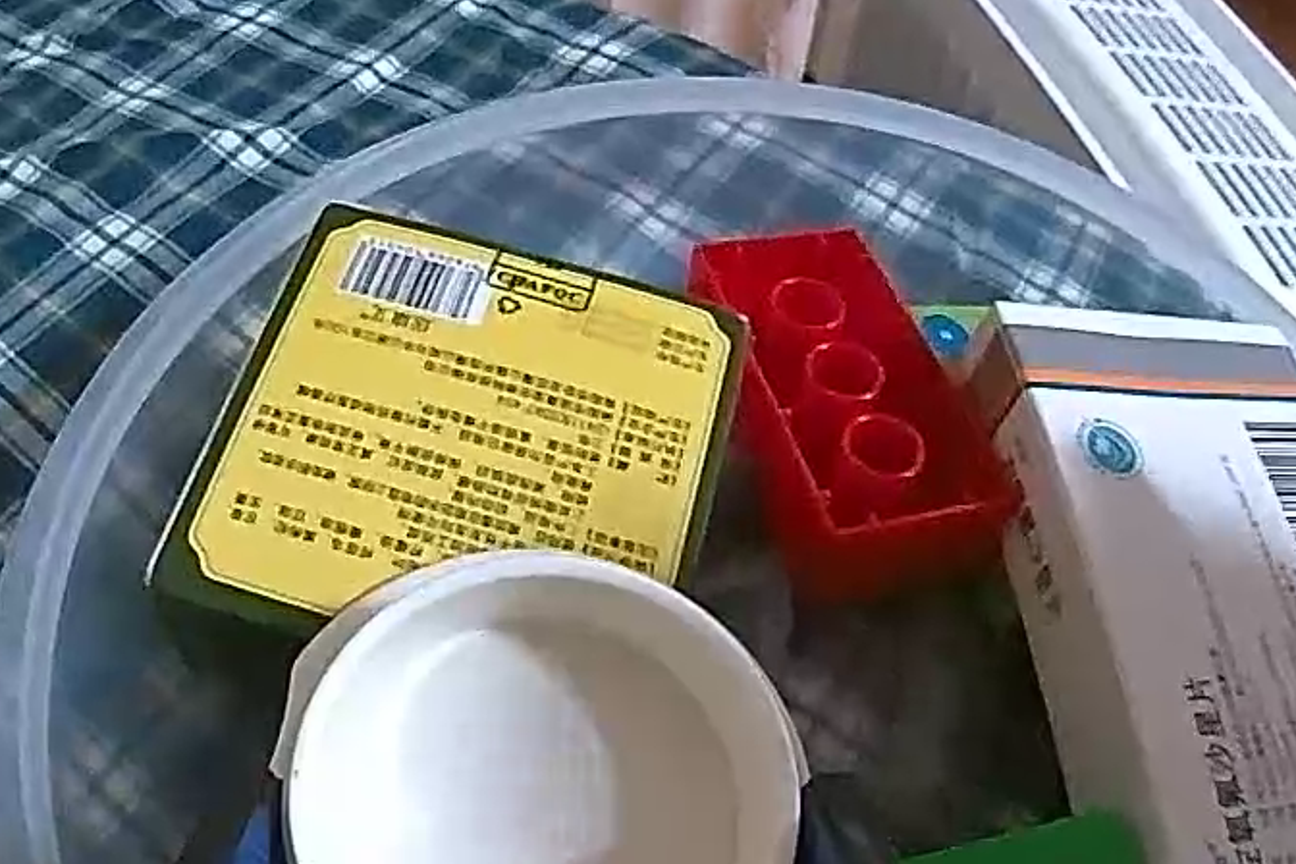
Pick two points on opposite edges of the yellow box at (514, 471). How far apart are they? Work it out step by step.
Real span ≈ 6.4 cm
Edge pixels: (230, 394), (706, 523)
Span in the image = √((706 - 230)² + (523 - 394)²) = 493 px
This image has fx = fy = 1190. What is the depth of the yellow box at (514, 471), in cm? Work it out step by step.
Distance = focal length · real span / span in the image = 1190 · 6.4 / 493 = 15.4 cm
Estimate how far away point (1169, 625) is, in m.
0.143
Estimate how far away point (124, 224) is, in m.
0.224
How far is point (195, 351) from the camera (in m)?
0.168
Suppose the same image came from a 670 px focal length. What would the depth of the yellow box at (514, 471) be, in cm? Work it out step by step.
Distance = focal length · real span / span in the image = 670 · 6.4 / 493 = 8.7 cm
